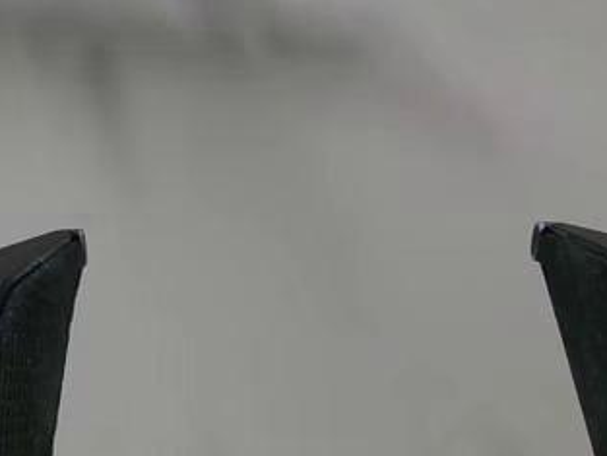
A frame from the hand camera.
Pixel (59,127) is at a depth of twenty-eight centimetres.
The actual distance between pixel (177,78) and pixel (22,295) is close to twenty-three centimetres.
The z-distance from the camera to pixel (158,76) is thirty centimetres.
